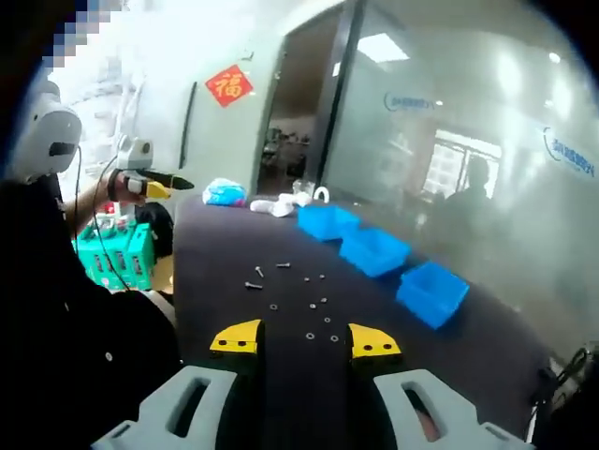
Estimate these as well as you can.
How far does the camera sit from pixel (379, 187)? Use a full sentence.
The camera sees pixel (379, 187) at a depth of 758 mm.

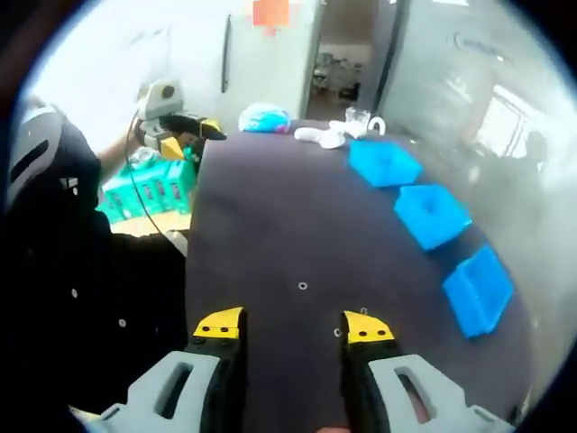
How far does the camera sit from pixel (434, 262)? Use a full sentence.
The camera sees pixel (434, 262) at a depth of 263 mm.

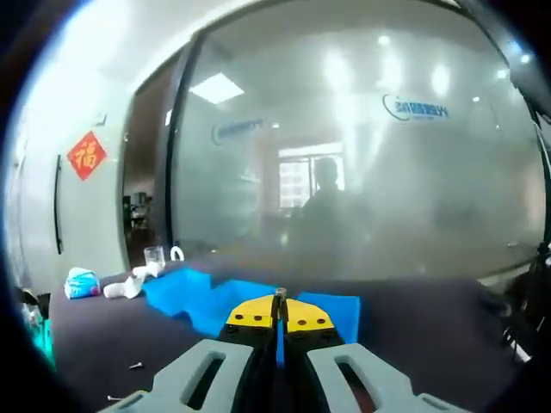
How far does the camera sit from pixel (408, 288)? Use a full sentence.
The camera sees pixel (408, 288) at a depth of 377 mm.

